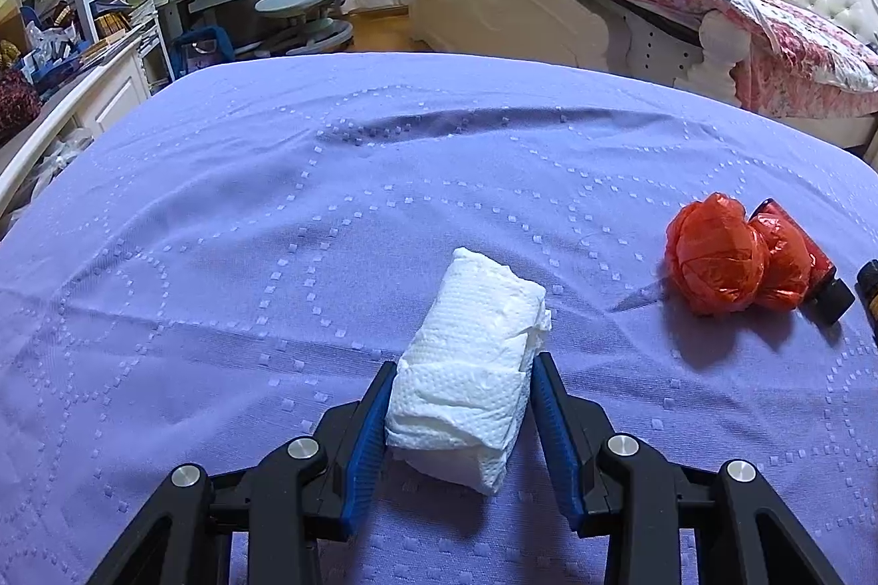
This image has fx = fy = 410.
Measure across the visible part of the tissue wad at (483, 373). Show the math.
Physical span ≈ 3.3 cm
Edge pixels: (406, 349), (529, 388)
Span in pixels = √((529 − 406)² + (388 − 349)²) = 129 px
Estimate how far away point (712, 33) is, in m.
0.486
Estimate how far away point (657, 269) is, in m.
0.162
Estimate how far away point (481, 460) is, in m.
0.088
